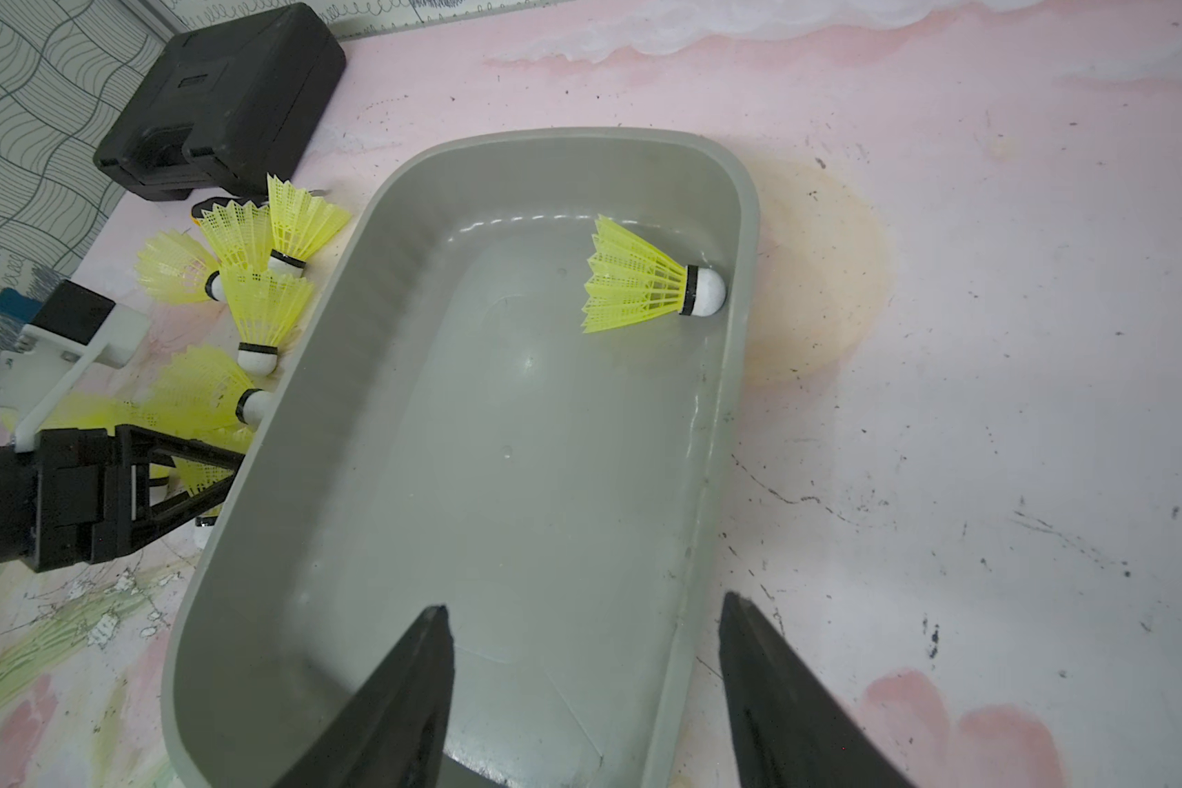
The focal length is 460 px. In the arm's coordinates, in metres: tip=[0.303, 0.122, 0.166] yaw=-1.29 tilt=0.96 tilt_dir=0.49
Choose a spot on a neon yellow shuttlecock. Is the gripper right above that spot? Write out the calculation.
Neon yellow shuttlecock: at (309, 220)
Spot straight below the gripper: (672, 621)
Offset right in the image ≈ -0.272 m
Offset up in the image ≈ 0.273 m
Image right, in the arm's axes = (cos(yaw), sin(yaw)) = (cos(-1.29), sin(-1.29)) = (0.277, -0.961)
Image up, in the arm's axes = (-sin(yaw), cos(yaw)) = (0.961, 0.277)
Move = offset right * image right + offset up * image up = -0.272 * (0.277, -0.961) + 0.273 * (0.961, 0.277) = (0.187, 0.337) m
Target = tip + move = (0.303, 0.122) + (0.187, 0.337) = (0.490, 0.459) m
Distance to move = sqrt(0.187^2 + 0.337^2) = 0.385 m
Lined up (within 0.02 m)? 0.385 >= 0.02, so no
